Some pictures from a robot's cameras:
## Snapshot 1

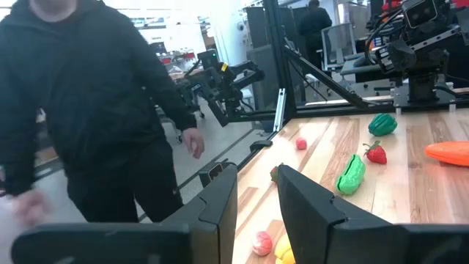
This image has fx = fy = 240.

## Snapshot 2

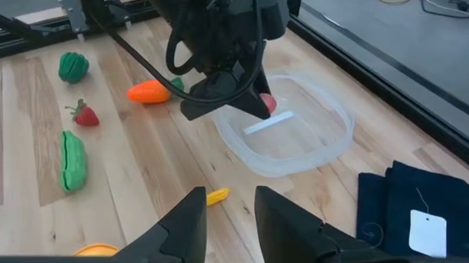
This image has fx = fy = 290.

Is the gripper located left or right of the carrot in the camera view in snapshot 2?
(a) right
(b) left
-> a
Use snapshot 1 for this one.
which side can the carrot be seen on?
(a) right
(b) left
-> a
